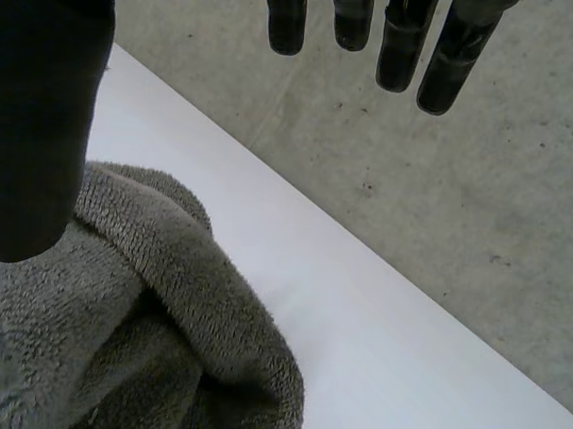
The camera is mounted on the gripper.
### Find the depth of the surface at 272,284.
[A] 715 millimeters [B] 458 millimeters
[B] 458 millimeters

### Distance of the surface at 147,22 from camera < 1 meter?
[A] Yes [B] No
[A] Yes

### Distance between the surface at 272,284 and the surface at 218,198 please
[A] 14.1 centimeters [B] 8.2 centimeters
[A] 14.1 centimeters

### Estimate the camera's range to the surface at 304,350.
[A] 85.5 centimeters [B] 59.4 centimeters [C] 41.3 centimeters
[C] 41.3 centimeters

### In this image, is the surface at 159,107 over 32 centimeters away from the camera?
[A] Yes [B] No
[A] Yes

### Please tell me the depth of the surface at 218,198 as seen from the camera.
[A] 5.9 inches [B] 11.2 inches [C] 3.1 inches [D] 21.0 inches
[D] 21.0 inches

